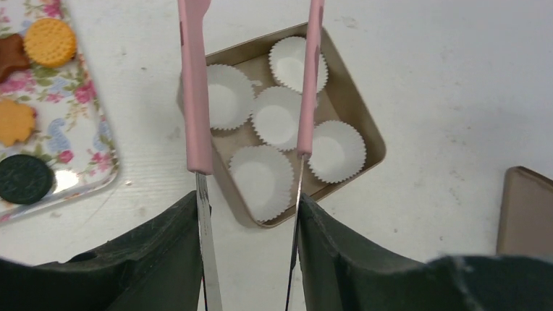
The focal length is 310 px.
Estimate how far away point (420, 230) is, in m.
0.42
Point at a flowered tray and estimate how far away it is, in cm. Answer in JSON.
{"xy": [85, 121], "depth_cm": 31.8}
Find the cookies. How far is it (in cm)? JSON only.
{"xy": [51, 41], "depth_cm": 30.4}
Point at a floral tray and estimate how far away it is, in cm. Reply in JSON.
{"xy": [72, 107], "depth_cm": 31.6}
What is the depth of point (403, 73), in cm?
46.6
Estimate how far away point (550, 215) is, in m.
0.51
